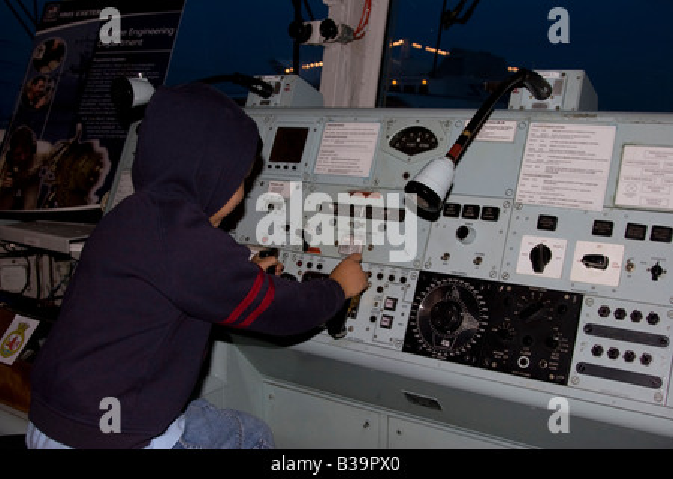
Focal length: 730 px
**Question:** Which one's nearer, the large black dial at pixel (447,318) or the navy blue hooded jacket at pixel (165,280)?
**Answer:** the navy blue hooded jacket

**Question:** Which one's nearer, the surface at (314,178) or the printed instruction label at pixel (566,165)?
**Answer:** the printed instruction label at pixel (566,165)

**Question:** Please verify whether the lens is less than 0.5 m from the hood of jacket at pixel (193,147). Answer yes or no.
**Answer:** no

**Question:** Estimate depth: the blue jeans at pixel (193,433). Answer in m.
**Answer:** 1.32 m

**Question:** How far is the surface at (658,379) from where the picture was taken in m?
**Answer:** 1.21 m

